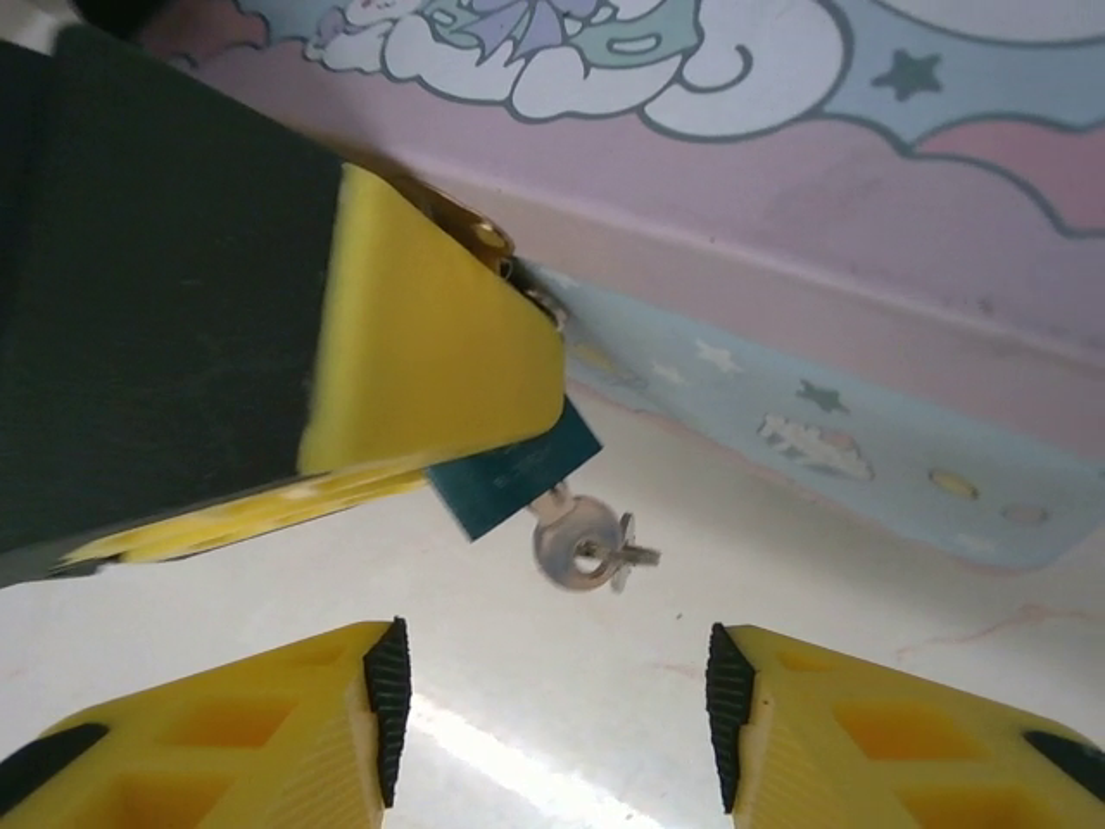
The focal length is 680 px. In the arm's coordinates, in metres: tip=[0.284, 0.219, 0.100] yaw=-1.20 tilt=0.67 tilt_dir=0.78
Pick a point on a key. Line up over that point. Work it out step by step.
Key: pixel (584, 543)
Spot straight below the gripper: (657, 590)
Error right in the picture ≈ 0.000 m
Error up in the picture ≈ 0.015 m
Picture right, in the arm's axes = (cos(yaw), sin(yaw)) = (cos(-1.20), sin(-1.20)) = (0.362, -0.932)
Picture up, in the arm's axes = (-sin(yaw), cos(yaw)) = (0.932, 0.362)
Move = error right × picture right + error up × picture up = 0.000 × (0.362, -0.932) + 0.015 × (0.932, 0.362) = (0.014, 0.005) m
New position = tip + move = (0.284, 0.219) + (0.014, 0.005) = (0.298, 0.224) m
Distance to move = √(0.014² + 0.005²) = 0.015 m
Already lined up (within 0.02 m)? 0.015 < 0.02, so yes
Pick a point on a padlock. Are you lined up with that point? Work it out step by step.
Padlock: pixel (518, 479)
Spot straight below the gripper: (657, 590)
Error right in the picture ≈ -0.006 m
Error up in the picture ≈ 0.025 m
Picture right, in the arm's axes = (cos(yaw), sin(yaw)) = (cos(-1.20), sin(-1.20)) = (0.362, -0.932)
Picture up, in the arm's axes = (-sin(yaw), cos(yaw)) = (0.932, 0.362)
Move = error right × picture right + error up × picture up = -0.006 × (0.362, -0.932) + 0.025 × (0.932, 0.362) = (0.021, 0.015) m
New position = tip + move = (0.284, 0.219) + (0.021, 0.015) = (0.305, 0.234) m
Distance to move = √(0.021² + 0.015²) = 0.026 m
Lined up (within 0.02 m)? 0.026 ≥ 0.02, so no
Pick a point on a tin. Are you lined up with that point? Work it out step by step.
Tin: pixel (829, 208)
Spot straight below the gripper: (657, 590)
Error right in the picture ≈ 0.035 m
Error up in the picture ≈ 0.048 m
Picture right, in the arm's axes = (cos(yaw), sin(yaw)) = (cos(-1.20), sin(-1.20)) = (0.362, -0.932)
Picture up, in the arm's axes = (-sin(yaw), cos(yaw)) = (0.932, 0.362)
Move = error right × picture right + error up × picture up = 0.035 × (0.362, -0.932) + 0.048 × (0.932, 0.362) = (0.057, -0.015) m
New position = tip + move = (0.284, 0.219) + (0.057, -0.015) = (0.341, 0.204) m
Distance to move = √(0.057² + (-0.015)²) = 0.059 m
Lined up (within 0.02 m)? 0.059 ≥ 0.02, so no
